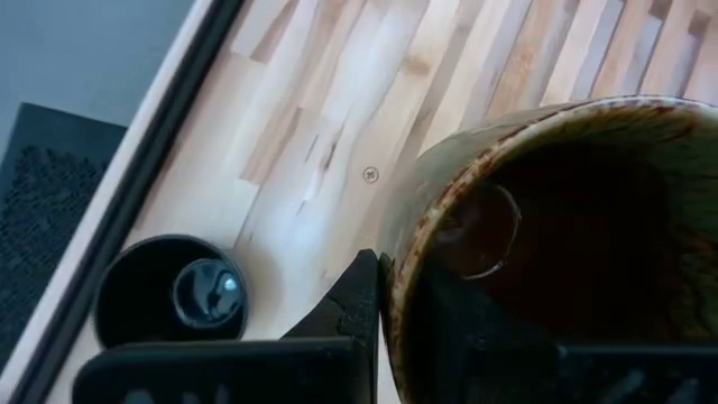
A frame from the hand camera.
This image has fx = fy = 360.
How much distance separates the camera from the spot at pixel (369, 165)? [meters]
about 0.374 m
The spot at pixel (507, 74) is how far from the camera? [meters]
about 0.395 m
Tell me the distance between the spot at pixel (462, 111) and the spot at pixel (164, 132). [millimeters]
about 302 mm
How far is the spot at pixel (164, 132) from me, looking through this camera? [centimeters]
about 34.8 cm
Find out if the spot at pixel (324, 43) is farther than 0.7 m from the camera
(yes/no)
no
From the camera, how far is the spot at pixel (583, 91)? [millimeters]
about 400 mm
